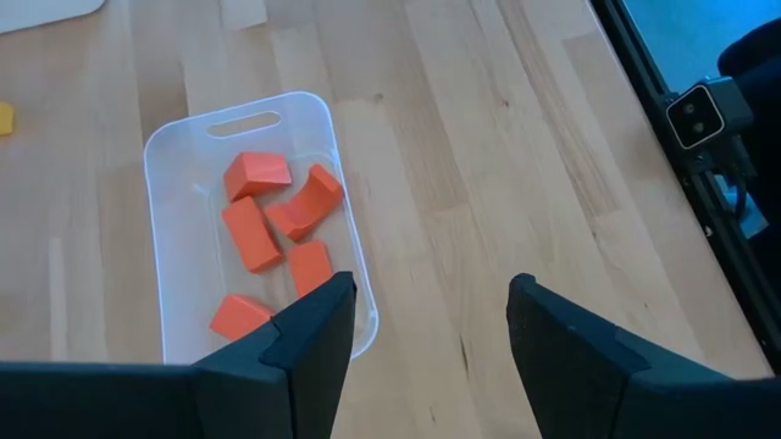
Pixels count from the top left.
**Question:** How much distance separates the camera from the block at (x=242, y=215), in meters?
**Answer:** 0.340 metres

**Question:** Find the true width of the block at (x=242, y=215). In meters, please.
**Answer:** 0.030 metres

